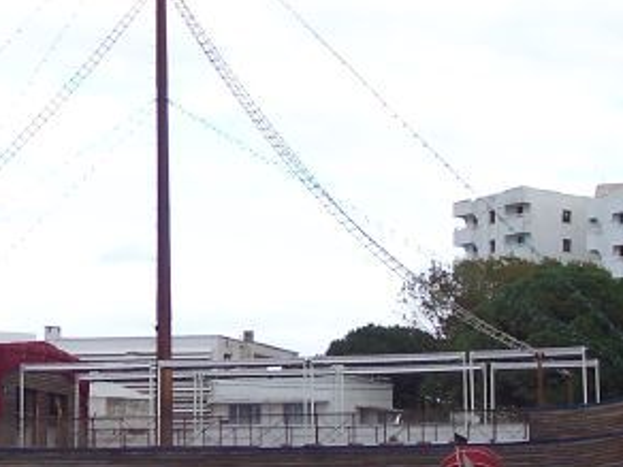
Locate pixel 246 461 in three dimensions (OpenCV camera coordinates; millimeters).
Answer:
(-1335, 4666, 32369)

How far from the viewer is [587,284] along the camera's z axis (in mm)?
51055

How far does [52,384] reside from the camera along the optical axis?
122ft

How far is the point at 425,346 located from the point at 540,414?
2609 centimetres

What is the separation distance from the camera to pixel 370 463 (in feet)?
104

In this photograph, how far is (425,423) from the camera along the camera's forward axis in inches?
1294

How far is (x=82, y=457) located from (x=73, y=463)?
9.6 inches

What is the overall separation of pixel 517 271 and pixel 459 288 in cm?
341

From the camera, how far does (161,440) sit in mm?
33687

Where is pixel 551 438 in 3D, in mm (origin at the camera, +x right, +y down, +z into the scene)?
(4574, 3924, 30830)

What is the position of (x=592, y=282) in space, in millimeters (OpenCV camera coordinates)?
(8863, 1556, 51161)

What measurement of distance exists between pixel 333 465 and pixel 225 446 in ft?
7.81

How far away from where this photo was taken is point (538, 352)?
31.3 m

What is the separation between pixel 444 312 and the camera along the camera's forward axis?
54.6 meters

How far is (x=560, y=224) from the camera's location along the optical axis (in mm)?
78952

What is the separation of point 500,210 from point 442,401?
29028 mm

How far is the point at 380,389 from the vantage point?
48.7m
